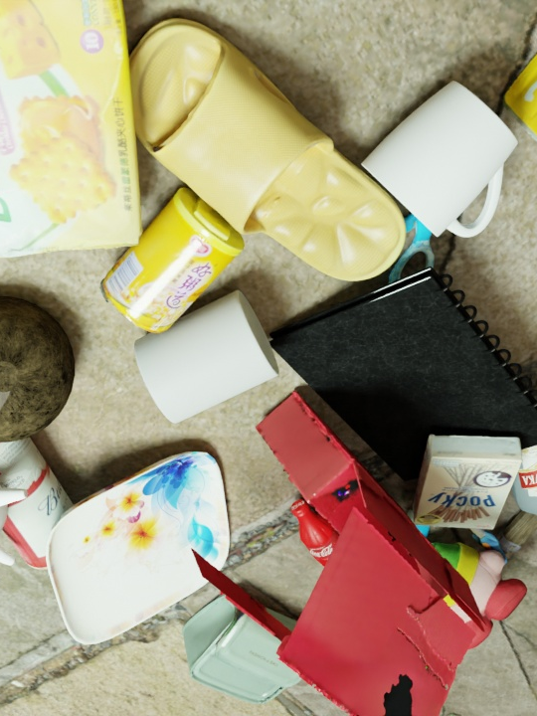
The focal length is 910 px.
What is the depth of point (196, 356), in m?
0.738
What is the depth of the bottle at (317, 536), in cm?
94.0
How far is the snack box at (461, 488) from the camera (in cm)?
87.7
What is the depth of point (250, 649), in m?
0.971
